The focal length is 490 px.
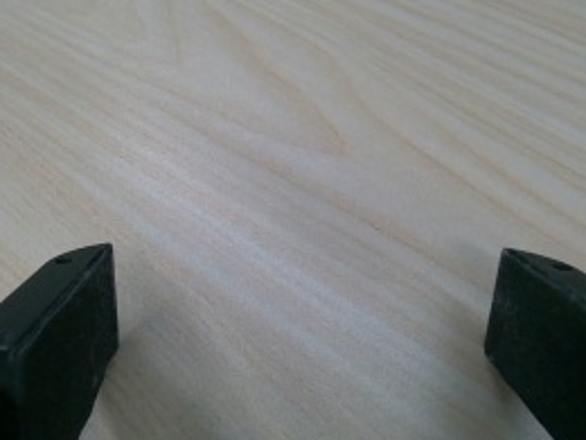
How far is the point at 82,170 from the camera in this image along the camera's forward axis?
123 mm

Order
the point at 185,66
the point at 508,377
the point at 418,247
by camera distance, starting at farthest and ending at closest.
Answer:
the point at 185,66
the point at 418,247
the point at 508,377

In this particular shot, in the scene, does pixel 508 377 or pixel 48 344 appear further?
pixel 508 377

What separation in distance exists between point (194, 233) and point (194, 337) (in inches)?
1.00

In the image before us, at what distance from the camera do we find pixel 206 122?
134 mm

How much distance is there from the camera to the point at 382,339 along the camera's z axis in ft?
0.35

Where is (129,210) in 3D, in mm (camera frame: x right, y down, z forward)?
(-40, -2, 118)

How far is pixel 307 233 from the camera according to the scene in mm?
118

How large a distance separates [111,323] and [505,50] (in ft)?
0.45

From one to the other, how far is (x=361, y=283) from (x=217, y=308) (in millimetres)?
33

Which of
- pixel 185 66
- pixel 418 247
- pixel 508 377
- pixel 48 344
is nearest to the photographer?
pixel 48 344

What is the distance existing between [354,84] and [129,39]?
70mm

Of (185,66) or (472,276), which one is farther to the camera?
(185,66)

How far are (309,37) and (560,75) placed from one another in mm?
75

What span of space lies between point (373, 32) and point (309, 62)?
24mm

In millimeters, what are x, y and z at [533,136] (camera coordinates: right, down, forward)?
(65, -22, 139)

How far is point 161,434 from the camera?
0.306 feet

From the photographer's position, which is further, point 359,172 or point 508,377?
point 359,172

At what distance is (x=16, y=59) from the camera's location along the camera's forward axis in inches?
5.56

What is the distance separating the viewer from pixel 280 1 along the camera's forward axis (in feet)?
0.53

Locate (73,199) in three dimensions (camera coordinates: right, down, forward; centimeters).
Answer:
(-5.5, -0.5, 11.8)

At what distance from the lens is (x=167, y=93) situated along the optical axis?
138 millimetres

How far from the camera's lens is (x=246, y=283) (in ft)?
0.36
